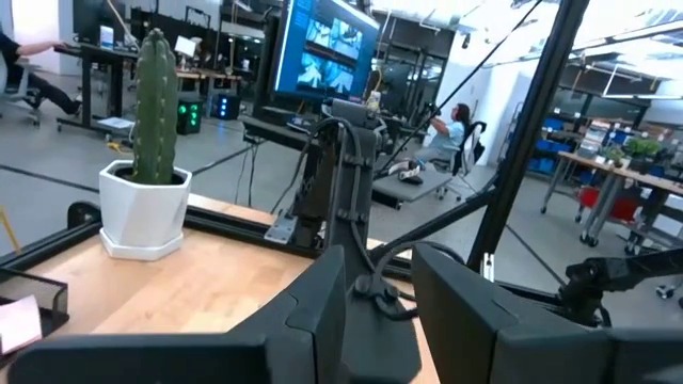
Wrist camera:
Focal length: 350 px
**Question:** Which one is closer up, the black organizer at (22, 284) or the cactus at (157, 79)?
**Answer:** The black organizer

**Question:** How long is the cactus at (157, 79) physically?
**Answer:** 9.5 in

